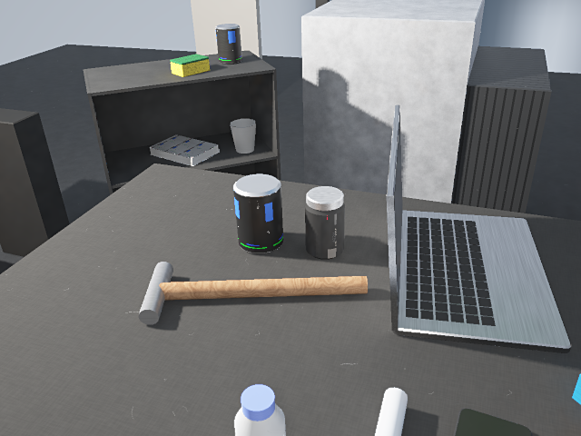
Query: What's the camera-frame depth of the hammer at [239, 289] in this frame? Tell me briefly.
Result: It's about 0.743 metres away.
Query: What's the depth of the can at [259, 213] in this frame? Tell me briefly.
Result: It's about 0.812 metres away.
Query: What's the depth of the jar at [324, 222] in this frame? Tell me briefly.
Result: It's about 0.795 metres away.
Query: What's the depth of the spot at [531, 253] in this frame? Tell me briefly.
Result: It's about 0.810 metres away.
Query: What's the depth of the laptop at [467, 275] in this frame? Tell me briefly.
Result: It's about 0.766 metres away.
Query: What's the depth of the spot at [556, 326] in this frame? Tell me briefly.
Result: It's about 0.671 metres away.
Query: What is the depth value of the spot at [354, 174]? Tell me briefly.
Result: 2.091 metres.
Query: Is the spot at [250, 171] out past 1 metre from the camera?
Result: yep
